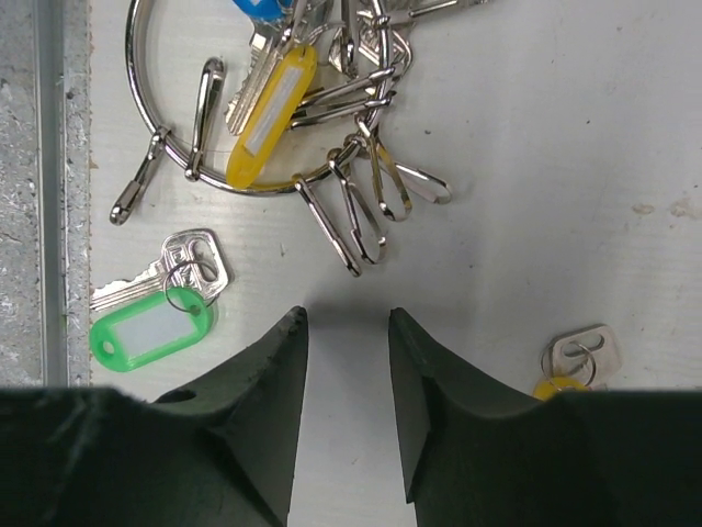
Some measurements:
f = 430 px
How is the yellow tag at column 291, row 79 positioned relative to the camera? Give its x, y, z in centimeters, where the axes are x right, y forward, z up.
(-1.8, 12.5, 5.5)
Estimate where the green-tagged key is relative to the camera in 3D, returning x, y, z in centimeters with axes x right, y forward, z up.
(-7.4, 15.4, -2.3)
